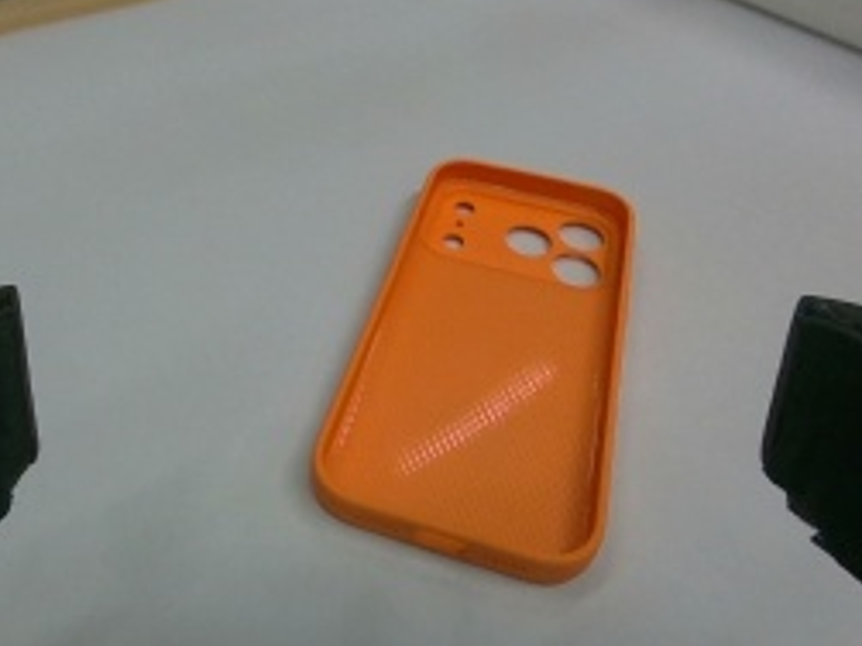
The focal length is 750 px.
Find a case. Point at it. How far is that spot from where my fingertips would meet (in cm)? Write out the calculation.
Where the fingertips would meet: at (393, 343), depth ≈ 11.4 cm
Case: at (485, 379), depth ≈ 22.4 cm
Ahead = object depth − fingertip depth = 22.4 − 11.4 = 11.0 cm
Right of the fingertips ≈ 3.7 cm
Down from the fingertips ≈ 1.8 cm
Total distance = √(ahead² + right² + down²) = √(11.0² + 3.7² + 1.8²) = 11.7 cm
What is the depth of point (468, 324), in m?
0.240
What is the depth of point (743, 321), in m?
0.247
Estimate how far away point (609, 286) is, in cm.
25.4
